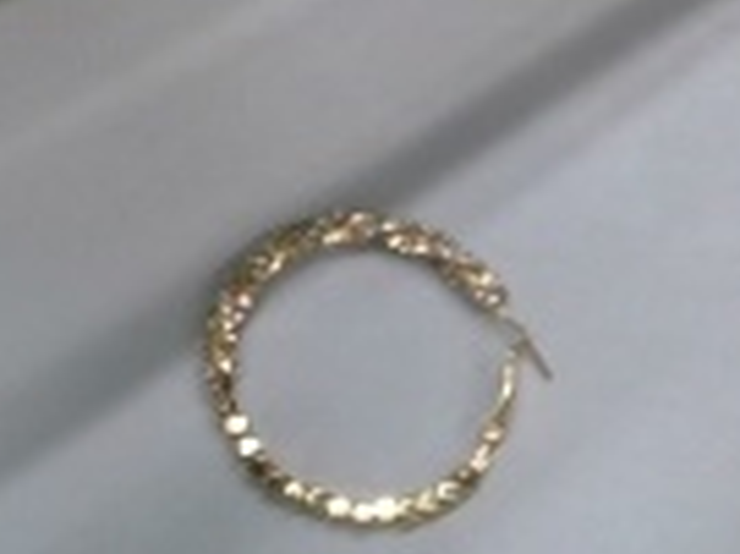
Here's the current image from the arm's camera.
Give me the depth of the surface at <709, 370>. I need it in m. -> 0.17 metres
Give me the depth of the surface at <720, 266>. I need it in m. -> 0.18 metres
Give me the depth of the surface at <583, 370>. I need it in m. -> 0.17 metres
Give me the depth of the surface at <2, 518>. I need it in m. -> 0.15 metres
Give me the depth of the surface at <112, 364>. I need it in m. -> 0.16 metres
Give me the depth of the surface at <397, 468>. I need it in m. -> 0.16 metres
